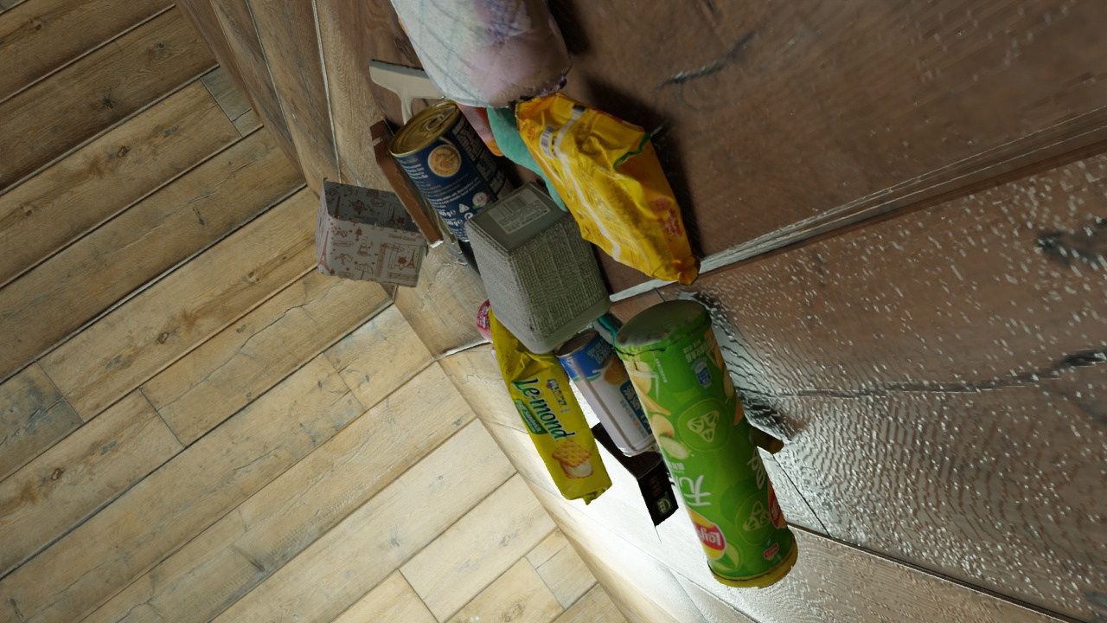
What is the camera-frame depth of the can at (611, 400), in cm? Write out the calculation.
Edges: (575, 335), (648, 451)
Physical span across the line of sight ≈ 14.4 cm
Span in the image = √((648 - 575)² + (451 - 335)²) = 137 px
Focal length ≈ 790 px
Distance = focal length × physical span / span in the image = 790 × 14.4 / 137 = 83.0 cm
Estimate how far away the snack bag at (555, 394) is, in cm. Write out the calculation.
Edges: (490, 307), (580, 498)
Physical span across the line of sight ≈ 25.0 cm
Span in the image = √((580 - 490)² + (498 - 307)²) = 211 px
Distance = focal length × physical span / span in the image = 790 × 25.0 / 211 = 93.6 cm
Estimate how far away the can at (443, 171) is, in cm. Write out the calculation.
Edges: (414, 117), (484, 208)
Physical span across the line of sight ≈ 10.7 cm
Span in the image = √((484 - 414)² + (208 - 117)²) = 115 px
Distance = focal length × physical span / span in the image = 790 × 10.7 / 115 = 73.5 cm
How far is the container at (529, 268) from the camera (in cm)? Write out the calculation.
Edges: (492, 204), (578, 333)
Physical span across the line of sight ≈ 13.7 cm
Span in the image = √((578 - 492)² + (333 - 204)²) = 155 px
Distance = focal length × physical span / span in the image = 790 × 13.7 / 155 = 69.8 cm
